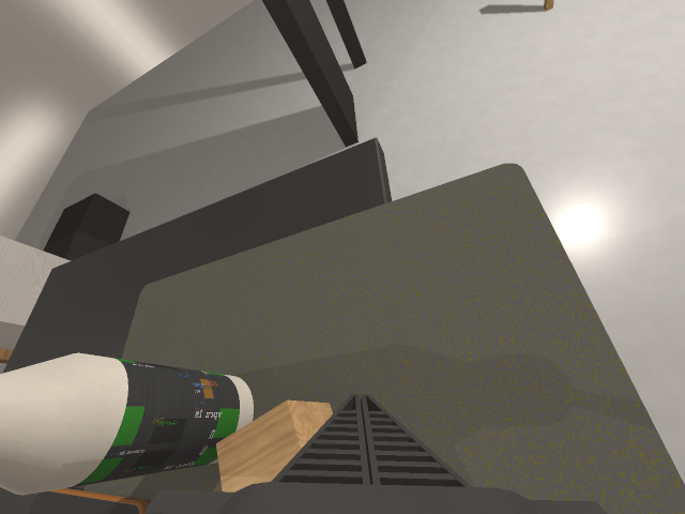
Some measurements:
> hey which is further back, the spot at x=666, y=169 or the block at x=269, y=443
the spot at x=666, y=169
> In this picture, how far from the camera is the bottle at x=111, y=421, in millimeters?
~141 millimeters
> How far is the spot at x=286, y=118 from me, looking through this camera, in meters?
~2.153 meters
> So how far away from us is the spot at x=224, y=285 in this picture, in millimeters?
~297 millimeters
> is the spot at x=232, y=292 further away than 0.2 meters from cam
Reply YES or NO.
YES
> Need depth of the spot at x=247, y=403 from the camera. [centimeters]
~22.2 centimeters
